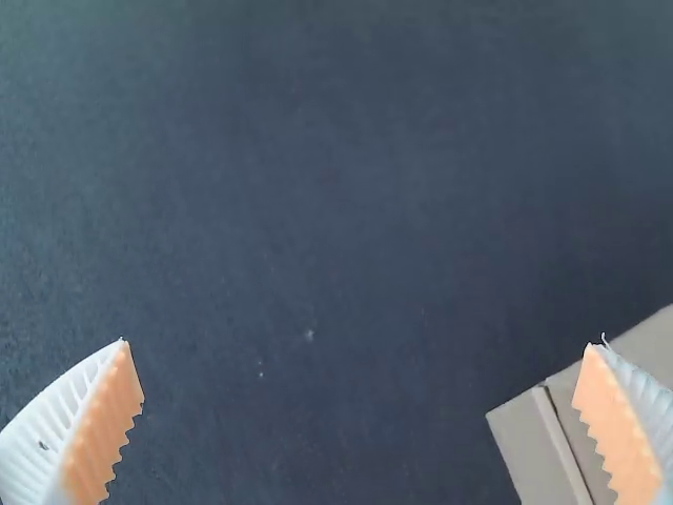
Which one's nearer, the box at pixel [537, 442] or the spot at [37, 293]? The box at pixel [537, 442] sits closer.
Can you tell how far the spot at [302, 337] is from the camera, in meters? About 0.327 meters from the camera.
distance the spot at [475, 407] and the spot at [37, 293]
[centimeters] About 28.6 centimeters, straight-line.
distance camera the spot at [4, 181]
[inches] Roughly 14.0 inches.
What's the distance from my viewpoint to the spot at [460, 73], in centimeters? About 40.5 centimeters from the camera.
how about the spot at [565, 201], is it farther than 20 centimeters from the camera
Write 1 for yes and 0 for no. 1
